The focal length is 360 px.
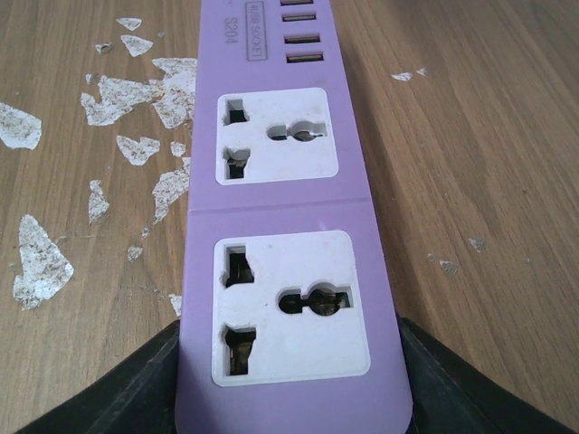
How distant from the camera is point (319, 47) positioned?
0.118 m

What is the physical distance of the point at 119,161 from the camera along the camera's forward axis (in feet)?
0.441

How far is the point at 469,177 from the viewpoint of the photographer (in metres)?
0.137

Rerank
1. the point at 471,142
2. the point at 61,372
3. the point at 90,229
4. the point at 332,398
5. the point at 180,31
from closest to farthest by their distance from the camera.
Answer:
the point at 332,398, the point at 61,372, the point at 90,229, the point at 471,142, the point at 180,31

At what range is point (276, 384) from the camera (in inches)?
2.77

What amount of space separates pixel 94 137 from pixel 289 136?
85 mm

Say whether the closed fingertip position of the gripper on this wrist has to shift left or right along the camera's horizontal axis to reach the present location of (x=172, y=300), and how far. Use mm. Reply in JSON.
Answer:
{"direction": "left", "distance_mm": 38}

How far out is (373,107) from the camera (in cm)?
15.2

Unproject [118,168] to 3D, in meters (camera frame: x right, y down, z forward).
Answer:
(-0.065, -0.019, 0.133)

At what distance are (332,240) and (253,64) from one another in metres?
0.067

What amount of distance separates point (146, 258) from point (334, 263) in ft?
0.220

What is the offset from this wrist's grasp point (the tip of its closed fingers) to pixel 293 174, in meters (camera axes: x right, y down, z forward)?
(0.000, -0.045, 0.001)

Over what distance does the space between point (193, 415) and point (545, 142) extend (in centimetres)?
16.4

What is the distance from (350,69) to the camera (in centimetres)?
16.2

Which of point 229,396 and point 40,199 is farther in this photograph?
point 40,199

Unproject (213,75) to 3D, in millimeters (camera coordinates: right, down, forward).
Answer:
(-25, -46, 114)

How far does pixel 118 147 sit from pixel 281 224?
86 mm

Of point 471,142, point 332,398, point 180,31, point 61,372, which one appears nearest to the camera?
point 332,398

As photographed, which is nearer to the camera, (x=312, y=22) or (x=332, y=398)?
(x=332, y=398)

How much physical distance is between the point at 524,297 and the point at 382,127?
8.2cm

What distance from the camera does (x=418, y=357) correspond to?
0.071m

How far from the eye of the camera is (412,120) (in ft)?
0.490

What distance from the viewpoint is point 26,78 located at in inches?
6.00

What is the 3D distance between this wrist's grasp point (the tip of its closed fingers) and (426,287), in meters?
0.050

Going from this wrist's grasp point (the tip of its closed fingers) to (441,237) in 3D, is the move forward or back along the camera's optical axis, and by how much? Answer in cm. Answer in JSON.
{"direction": "forward", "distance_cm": 2.9}

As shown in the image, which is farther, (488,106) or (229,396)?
(488,106)

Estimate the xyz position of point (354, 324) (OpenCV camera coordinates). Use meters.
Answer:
(0.014, 0.023, 0.076)
